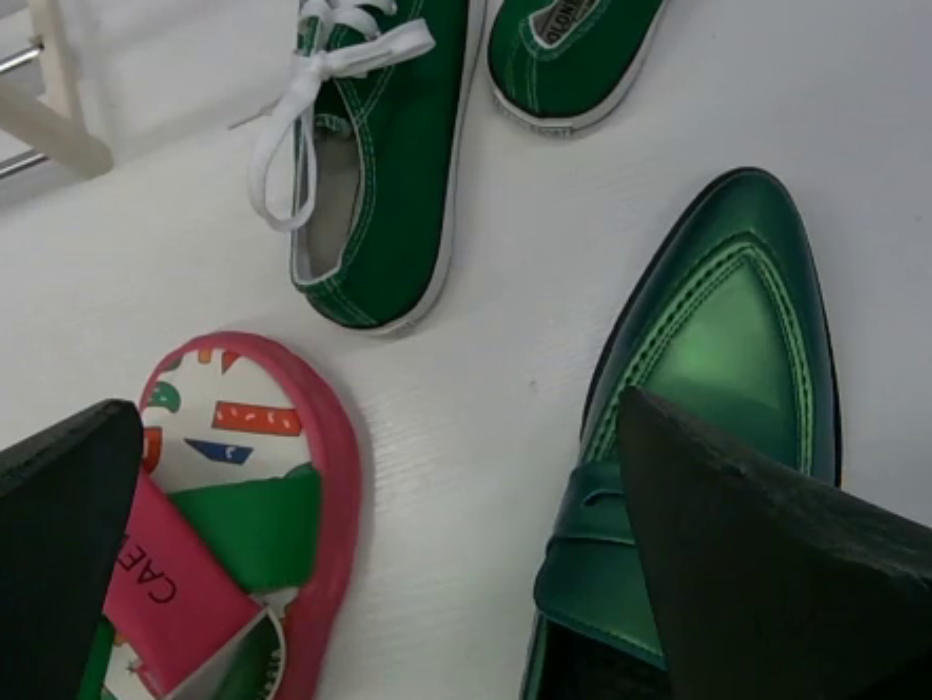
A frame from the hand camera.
Input: Which direction, right or left, in the image should the flip-flop @ (x=235, y=564) be carried to place it onto the dark teal slip-on @ (x=722, y=327)?
Output: right
Input: Would an arrow drawn from the gripper pointing toward the dark teal slip-on @ (x=722, y=327) aim to the right or left?
Output: right
Input: Would a robot be mistaken if it reported that the flip-flop @ (x=235, y=564) appears left of the chrome rod @ (x=13, y=165) in the camera image?
Output: yes
Input: For a loop over y counting up from 0 in top-left-origin pixel coordinates, which is reached first, the dark teal slip-on @ (x=722, y=327) or the chrome rod @ (x=13, y=165)?
Output: the chrome rod
Input: If the chrome rod @ (x=13, y=165) were nudged toward the picture's centre line, which way would it travel, left or right?
Output: right
